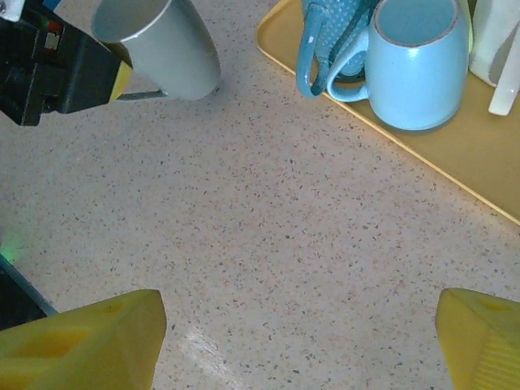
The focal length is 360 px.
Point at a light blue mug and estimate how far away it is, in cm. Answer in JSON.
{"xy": [414, 41], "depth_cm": 23.5}
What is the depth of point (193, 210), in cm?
37.0
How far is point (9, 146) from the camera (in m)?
0.50
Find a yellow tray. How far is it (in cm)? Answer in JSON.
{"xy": [519, 161], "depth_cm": 28.7}
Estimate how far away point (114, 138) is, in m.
0.44
